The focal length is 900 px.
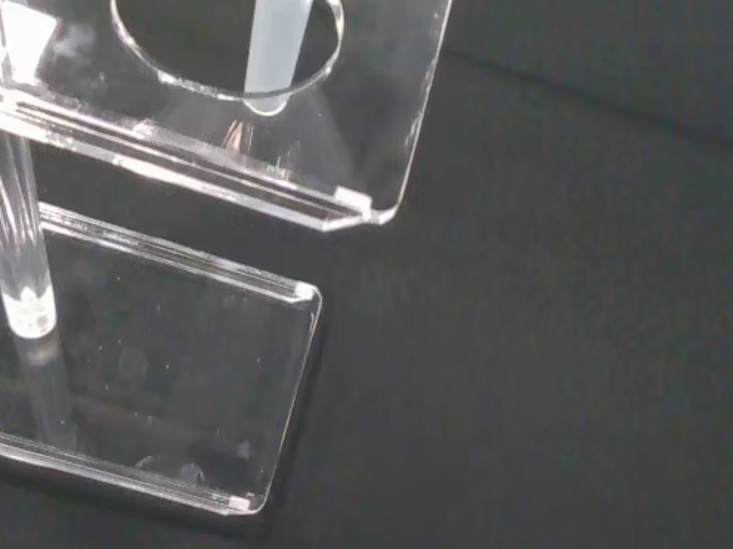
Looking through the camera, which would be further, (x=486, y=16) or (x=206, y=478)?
(x=486, y=16)

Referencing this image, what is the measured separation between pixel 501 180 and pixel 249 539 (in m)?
0.206

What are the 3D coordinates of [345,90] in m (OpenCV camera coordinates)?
(-0.004, -0.038, 0.186)

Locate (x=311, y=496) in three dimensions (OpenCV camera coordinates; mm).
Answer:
(-21, 83, 333)

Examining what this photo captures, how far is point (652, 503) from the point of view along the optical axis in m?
0.366

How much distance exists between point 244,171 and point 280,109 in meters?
0.016

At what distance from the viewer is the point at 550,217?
16.74 inches

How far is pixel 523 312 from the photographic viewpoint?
1.299 feet

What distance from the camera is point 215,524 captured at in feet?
1.051

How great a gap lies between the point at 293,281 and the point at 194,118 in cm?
20.2

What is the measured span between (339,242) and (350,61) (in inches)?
7.97

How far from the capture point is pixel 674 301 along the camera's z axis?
41.9 cm

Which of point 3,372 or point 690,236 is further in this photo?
point 690,236

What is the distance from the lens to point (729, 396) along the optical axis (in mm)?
401

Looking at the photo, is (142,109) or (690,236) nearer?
(142,109)

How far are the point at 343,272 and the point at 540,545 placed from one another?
13.6 centimetres

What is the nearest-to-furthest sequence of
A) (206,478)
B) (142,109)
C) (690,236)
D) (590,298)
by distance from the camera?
(142,109)
(206,478)
(590,298)
(690,236)

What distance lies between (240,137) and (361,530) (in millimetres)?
200

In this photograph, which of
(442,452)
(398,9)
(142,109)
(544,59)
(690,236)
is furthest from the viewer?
(544,59)

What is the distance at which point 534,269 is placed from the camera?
40.9cm

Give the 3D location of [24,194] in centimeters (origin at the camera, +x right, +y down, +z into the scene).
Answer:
(-9.7, -2.3, 25.9)

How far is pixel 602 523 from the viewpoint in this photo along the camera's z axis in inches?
14.05

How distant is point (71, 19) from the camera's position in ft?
0.589
